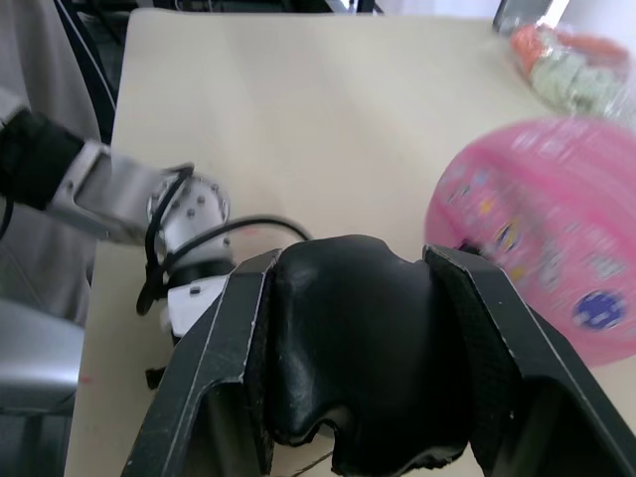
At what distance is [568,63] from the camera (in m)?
0.57

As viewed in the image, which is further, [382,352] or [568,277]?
[568,277]

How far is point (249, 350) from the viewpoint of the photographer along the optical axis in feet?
0.20

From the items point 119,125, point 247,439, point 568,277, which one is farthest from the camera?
point 119,125

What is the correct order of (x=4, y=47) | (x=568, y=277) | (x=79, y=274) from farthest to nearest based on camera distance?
(x=79, y=274)
(x=4, y=47)
(x=568, y=277)

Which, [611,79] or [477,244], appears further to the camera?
[611,79]

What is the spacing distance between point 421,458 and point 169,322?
0.582ft

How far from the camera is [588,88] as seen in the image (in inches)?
21.22

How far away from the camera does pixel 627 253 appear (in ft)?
0.70

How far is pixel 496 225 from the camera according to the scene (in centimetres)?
25.5

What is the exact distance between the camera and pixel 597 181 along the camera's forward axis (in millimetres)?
224

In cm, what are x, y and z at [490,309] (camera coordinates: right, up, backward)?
(2.9, -1.3, -6.4)

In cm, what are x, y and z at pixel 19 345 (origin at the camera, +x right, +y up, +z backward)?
(-30.9, -11.7, -39.1)

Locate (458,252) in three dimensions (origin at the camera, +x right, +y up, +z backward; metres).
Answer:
(0.031, -0.005, -0.086)

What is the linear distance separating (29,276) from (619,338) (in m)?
0.81

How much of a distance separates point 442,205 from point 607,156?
10.6cm

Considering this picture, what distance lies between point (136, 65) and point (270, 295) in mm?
627

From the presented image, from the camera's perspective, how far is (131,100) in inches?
20.23

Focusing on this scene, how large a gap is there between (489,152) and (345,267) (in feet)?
0.76

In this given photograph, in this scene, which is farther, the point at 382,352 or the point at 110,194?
the point at 110,194

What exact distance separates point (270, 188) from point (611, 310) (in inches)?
12.37

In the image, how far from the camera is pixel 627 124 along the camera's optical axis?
1.697 ft

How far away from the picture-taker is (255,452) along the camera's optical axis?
0.06 metres
